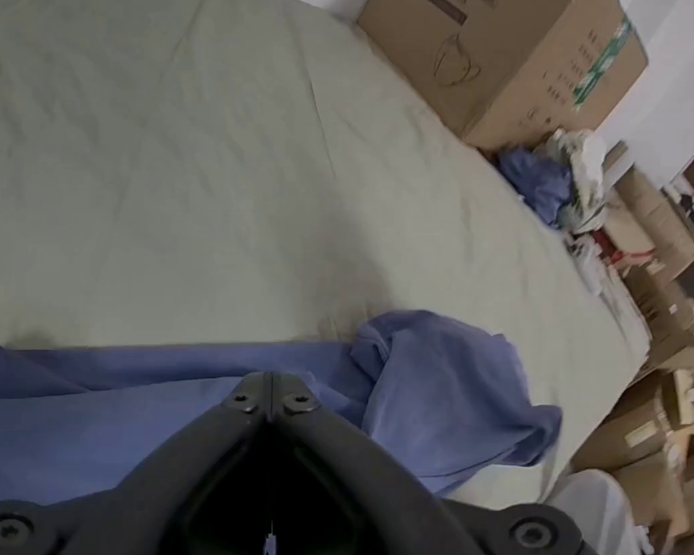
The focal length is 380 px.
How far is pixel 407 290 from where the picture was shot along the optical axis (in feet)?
1.31

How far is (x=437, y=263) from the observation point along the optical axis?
1.504 feet

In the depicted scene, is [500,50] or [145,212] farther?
[500,50]

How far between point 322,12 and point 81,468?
1142 millimetres

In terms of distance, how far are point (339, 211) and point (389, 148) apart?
0.21 metres

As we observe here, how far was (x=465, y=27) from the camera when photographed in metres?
0.74

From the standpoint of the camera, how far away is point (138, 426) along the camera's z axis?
0.626 feet

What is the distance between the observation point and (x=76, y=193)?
0.802ft

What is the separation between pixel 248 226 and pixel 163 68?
264 mm

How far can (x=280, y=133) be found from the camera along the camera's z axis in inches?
17.05

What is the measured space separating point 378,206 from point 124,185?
0.29 m

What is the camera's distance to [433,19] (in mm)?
803

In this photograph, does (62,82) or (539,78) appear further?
(539,78)

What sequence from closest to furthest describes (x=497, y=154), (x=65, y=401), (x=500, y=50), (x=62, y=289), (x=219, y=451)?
1. (x=219, y=451)
2. (x=65, y=401)
3. (x=62, y=289)
4. (x=500, y=50)
5. (x=497, y=154)

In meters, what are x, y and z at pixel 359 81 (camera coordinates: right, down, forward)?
(0.035, -0.377, 0.677)

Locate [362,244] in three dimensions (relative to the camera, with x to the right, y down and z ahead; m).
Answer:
(0.016, -0.034, 0.400)

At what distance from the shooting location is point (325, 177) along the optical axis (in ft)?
1.42

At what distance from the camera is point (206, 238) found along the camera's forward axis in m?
0.30

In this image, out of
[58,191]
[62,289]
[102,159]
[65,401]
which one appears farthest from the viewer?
[102,159]

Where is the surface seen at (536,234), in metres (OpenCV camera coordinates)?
(0.380, -0.072, 0.710)

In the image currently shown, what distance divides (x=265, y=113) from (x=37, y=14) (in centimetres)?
37.9

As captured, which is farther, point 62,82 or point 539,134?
point 539,134

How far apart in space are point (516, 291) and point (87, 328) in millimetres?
531
